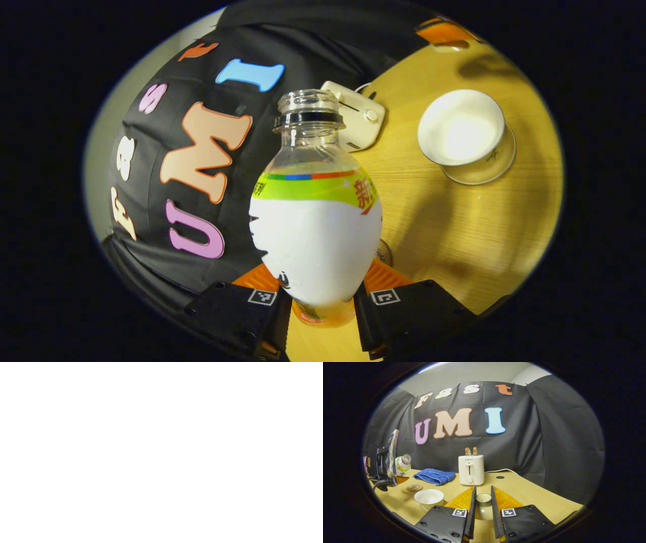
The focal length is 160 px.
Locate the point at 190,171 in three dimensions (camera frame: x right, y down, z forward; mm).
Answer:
(-505, -51, 462)

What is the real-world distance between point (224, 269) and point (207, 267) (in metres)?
0.086

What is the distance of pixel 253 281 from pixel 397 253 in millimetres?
175

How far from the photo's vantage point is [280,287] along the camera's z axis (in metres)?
0.074

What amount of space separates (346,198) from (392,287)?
64mm

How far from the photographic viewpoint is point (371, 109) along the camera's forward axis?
32.6 centimetres

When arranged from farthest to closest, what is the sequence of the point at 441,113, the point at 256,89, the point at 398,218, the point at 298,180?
the point at 256,89, the point at 398,218, the point at 441,113, the point at 298,180

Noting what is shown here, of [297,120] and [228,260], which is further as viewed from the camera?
[228,260]

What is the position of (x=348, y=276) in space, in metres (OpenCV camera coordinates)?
(0.011, 0.050, 0.064)

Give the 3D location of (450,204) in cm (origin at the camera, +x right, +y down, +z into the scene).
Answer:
(13.9, 2.6, 13.7)

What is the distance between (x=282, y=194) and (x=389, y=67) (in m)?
0.959

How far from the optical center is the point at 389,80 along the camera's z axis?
428mm

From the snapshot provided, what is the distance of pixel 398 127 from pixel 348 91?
0.147m

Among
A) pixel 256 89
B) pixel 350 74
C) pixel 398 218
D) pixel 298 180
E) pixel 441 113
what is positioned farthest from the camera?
pixel 350 74

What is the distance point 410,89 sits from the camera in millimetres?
288

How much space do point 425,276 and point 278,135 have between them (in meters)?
0.625

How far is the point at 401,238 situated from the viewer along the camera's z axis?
184 mm

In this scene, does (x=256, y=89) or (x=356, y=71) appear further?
(x=356, y=71)

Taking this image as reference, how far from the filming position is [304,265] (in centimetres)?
5.9

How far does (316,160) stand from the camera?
73 mm

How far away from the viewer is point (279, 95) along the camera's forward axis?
552 millimetres

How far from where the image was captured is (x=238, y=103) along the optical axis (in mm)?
506
